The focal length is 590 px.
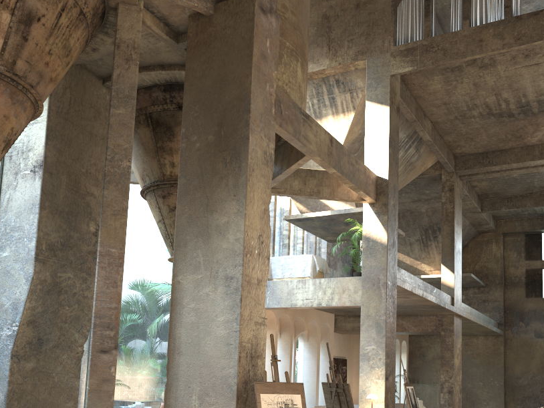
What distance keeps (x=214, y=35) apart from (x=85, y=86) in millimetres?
2931

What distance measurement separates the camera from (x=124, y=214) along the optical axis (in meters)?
7.44

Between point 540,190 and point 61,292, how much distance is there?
20.6 m

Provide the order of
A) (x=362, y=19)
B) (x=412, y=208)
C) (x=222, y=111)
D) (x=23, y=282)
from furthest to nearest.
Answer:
(x=412, y=208) → (x=362, y=19) → (x=23, y=282) → (x=222, y=111)

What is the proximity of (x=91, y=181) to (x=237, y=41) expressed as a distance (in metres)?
3.56

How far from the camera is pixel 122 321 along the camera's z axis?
51981 millimetres

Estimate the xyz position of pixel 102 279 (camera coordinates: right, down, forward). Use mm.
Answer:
(-2076, 920, 7148)

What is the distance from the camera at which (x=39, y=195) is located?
8.92 metres

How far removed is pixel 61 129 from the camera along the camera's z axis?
946 cm

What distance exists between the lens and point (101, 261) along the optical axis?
284 inches

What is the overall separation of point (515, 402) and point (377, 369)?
1682 cm

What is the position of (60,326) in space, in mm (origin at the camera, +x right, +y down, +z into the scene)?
(-3333, 1911, 9072)

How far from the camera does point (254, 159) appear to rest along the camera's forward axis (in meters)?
7.53

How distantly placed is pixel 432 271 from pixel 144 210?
35191 mm

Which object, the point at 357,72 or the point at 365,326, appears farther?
the point at 357,72

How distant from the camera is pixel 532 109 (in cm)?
1729

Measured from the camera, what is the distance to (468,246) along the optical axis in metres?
28.8

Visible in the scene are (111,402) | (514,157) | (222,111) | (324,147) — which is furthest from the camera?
(514,157)

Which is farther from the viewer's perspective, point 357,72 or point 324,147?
point 357,72

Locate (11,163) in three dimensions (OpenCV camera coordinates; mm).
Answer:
(-4089, -622, 9464)

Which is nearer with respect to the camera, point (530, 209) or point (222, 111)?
point (222, 111)

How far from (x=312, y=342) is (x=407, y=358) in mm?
10055

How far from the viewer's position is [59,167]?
366 inches
